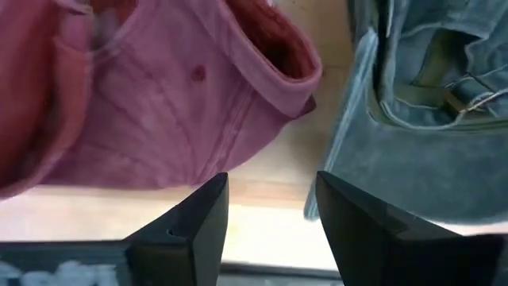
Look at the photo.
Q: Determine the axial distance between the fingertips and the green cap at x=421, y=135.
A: About 6.2 centimeters.
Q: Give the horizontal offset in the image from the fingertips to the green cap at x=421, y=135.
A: That's 9.9 centimeters right.
